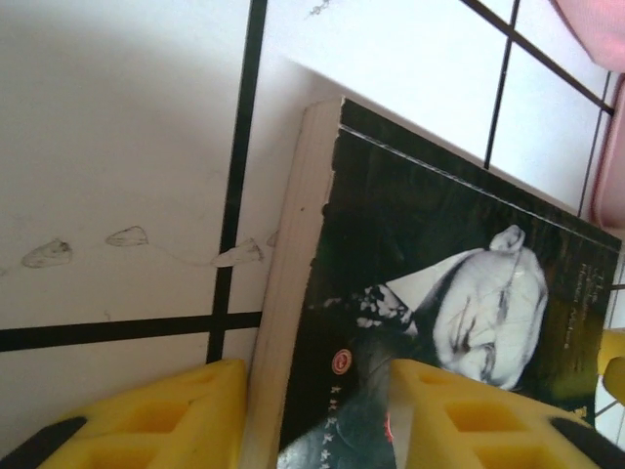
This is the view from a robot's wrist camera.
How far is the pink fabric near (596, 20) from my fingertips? Approximately 180 millimeters.
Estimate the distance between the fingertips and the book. About 40 millimeters straight-line.
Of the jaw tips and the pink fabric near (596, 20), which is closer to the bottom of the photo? The jaw tips are nearer the bottom of the photo than the pink fabric near (596, 20).
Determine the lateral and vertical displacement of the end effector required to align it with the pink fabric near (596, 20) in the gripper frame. You'd move 115 millimeters right and 82 millimeters up.
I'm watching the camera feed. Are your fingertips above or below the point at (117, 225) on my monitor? The fingertips appear below the point at (117, 225) in the camera image.
